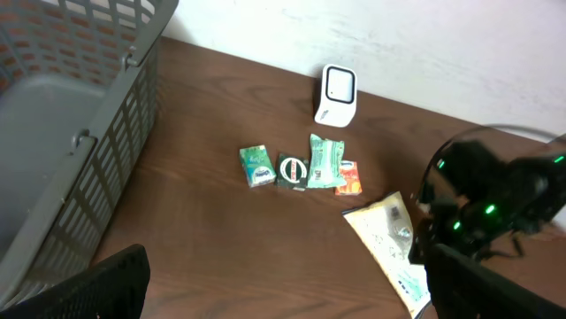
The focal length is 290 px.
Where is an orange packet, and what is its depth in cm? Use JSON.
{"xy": [350, 189], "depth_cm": 59.2}
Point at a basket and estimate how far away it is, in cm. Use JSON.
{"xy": [80, 50], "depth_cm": 47.5}
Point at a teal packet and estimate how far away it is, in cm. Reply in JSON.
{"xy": [325, 176], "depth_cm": 57.6}
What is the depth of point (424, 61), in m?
0.696
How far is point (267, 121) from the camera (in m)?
0.644
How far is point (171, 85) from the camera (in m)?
0.612
